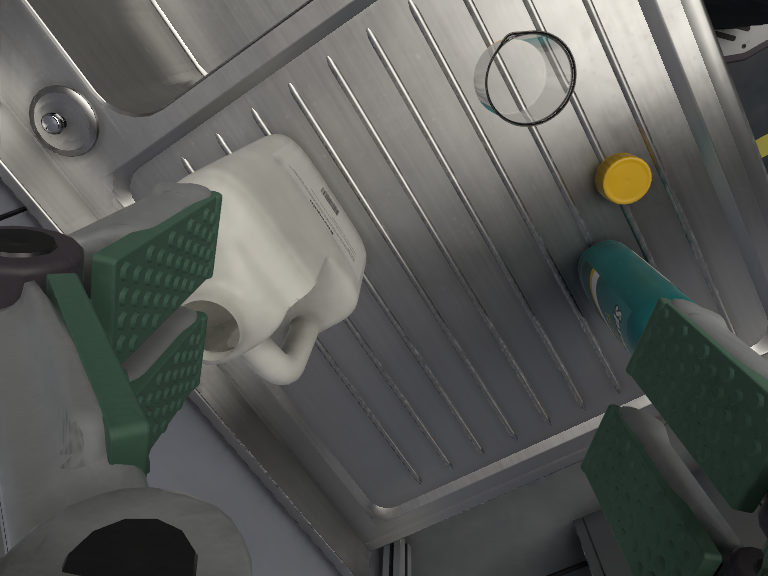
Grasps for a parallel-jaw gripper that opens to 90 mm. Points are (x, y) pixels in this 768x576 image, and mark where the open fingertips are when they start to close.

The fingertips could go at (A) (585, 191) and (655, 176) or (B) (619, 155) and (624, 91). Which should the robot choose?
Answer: A

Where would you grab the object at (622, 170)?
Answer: [[599, 207], [639, 145]]

